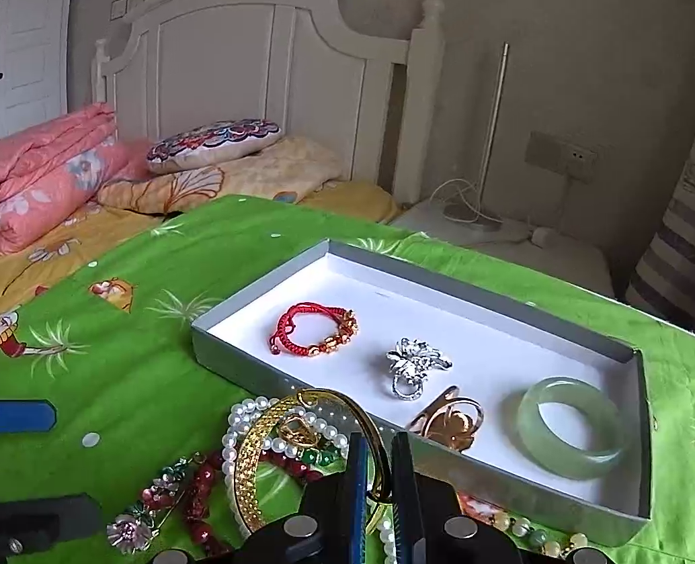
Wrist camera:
Input: Give the pixel coordinates of the box.
Output: (638, 439)
Input: which is deeper the point at (570, 393) or the point at (60, 99)
Output: point at (60, 99)
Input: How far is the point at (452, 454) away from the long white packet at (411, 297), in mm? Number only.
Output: Long white packet not visible
